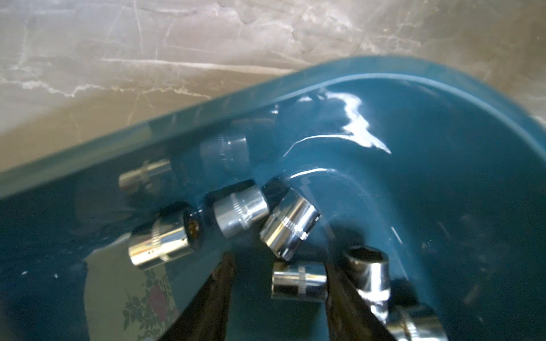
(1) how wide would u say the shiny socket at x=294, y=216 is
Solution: 2.6 centimetres
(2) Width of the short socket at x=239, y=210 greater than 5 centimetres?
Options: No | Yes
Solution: No
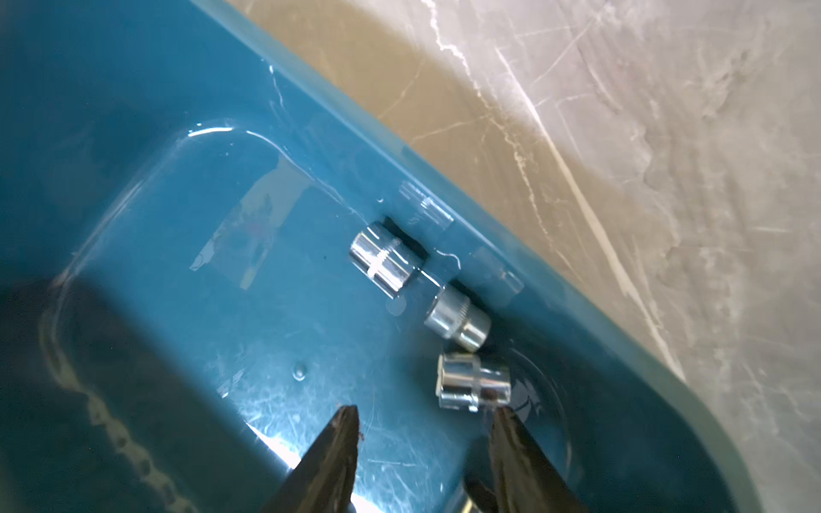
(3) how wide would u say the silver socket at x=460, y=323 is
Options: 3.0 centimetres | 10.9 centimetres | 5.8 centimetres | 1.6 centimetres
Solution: 1.6 centimetres
